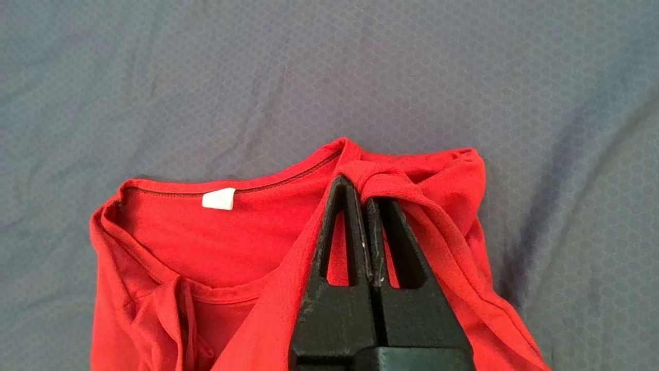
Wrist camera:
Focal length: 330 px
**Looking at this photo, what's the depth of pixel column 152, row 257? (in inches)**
~10.4 in

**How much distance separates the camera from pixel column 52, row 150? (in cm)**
~32.8 cm

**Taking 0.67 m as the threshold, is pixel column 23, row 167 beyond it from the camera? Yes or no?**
No

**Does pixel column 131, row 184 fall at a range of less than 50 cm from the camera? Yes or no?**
Yes

